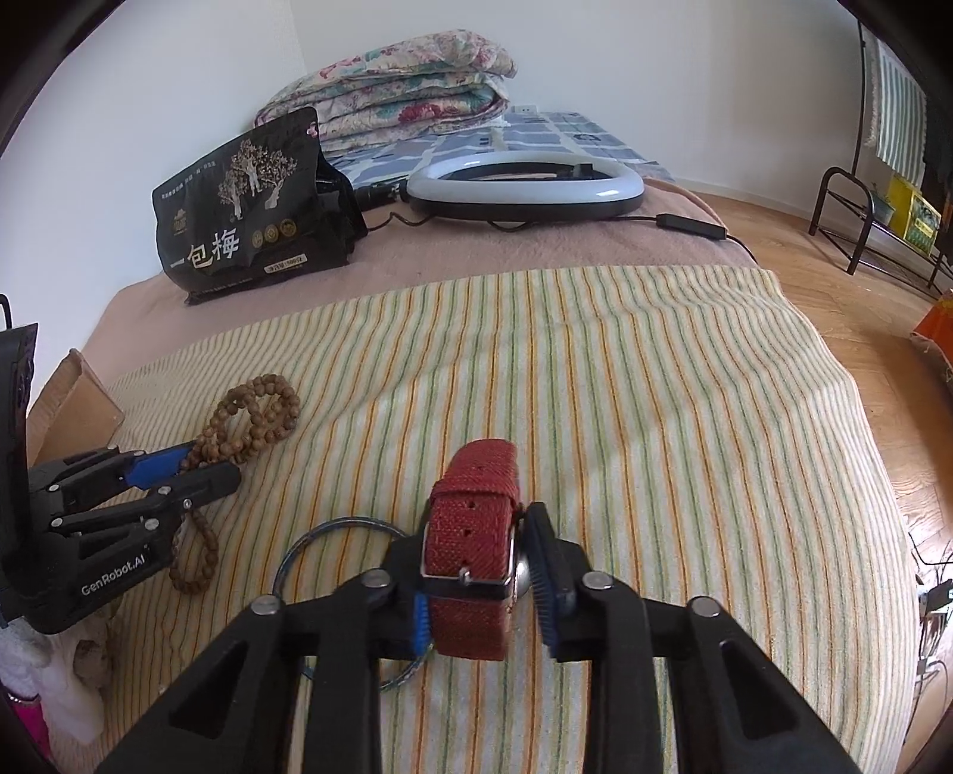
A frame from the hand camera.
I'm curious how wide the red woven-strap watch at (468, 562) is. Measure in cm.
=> about 2.1 cm
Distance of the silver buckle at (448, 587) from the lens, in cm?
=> about 7.6 cm
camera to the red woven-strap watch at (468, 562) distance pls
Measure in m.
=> about 0.078 m
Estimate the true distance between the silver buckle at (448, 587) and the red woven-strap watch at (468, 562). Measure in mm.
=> about 7 mm
